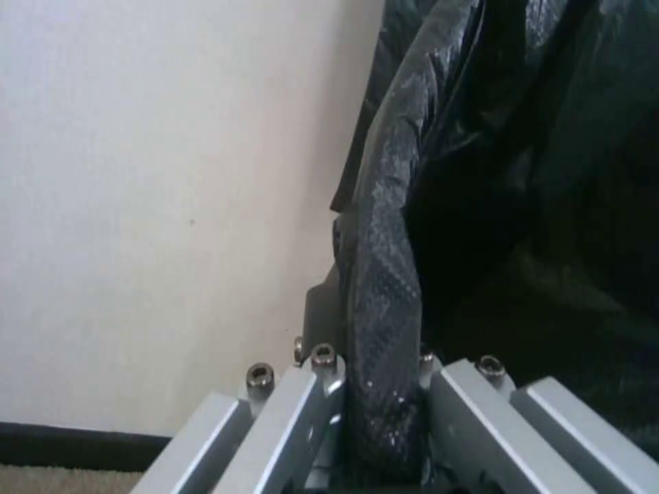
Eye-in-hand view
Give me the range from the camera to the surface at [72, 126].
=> Roughly 12.2 in from the viewpoint.
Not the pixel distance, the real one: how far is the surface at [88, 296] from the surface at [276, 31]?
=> Best guess: 12.3 in.
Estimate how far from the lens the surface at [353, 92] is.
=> Somewhere near 13.5 in.
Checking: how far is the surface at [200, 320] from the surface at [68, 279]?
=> Roughly 5.8 in in a straight line.
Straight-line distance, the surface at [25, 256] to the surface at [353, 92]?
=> Around 14.6 in.
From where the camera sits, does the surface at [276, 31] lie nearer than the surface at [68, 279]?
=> yes
